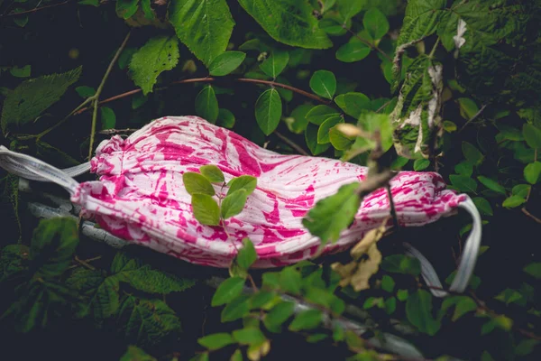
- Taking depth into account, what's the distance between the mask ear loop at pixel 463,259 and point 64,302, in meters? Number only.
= 0.183
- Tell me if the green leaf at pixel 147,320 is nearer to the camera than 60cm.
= yes
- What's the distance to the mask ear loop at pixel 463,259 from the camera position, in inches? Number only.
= 10.0
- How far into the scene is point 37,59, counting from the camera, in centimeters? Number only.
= 38.2
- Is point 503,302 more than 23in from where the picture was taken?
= no
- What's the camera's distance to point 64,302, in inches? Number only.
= 10.4
